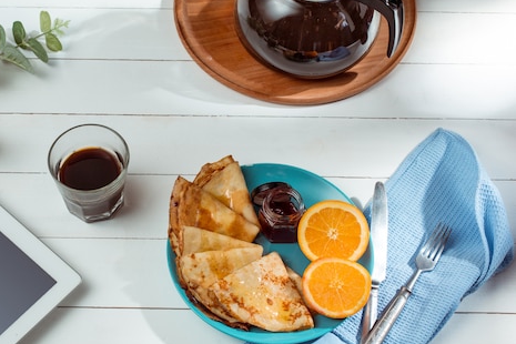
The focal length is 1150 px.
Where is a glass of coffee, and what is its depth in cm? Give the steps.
Location: (90, 170)
Edges: (83, 124), (97, 220)
Apparent span = √((97 - 83)² + (220 - 124)²) = 97 px
Actual span ≈ 11.1 cm
Distance = focal length · actual span / apparent span = 1150 · 11.1 / 97 = 131.6 cm
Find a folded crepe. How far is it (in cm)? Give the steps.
Location: (264, 296)
Edges: (223, 277), (312, 319)
Apparent span = √((312 - 223)² + (319 - 277)²) = 98 px
Actual span ≈ 10.4 cm
Distance = focal length · actual span / apparent span = 1150 · 10.4 / 98 = 122.0 cm
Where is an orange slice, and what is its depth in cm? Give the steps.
Location: (333, 231)
Edges: (297, 230), (367, 232)
Apparent span = √((367 - 297)² + (232 - 230)²) = 70 px
Actual span ≈ 7.7 cm
Distance = focal length · actual span / apparent span = 1150 · 7.7 / 70 = 126.5 cm
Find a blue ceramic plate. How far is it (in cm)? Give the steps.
Location: (286, 251)
Edges: (258, 342), (300, 169)
Apparent span = √((300 - 258)² + (342 - 169)²) = 178 px
Actual span ≈ 20.4 cm
Distance = focal length · actual span / apparent span = 1150 · 20.4 / 178 = 131.8 cm
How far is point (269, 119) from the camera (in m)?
1.406
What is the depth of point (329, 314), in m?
1.215
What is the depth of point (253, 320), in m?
1.223
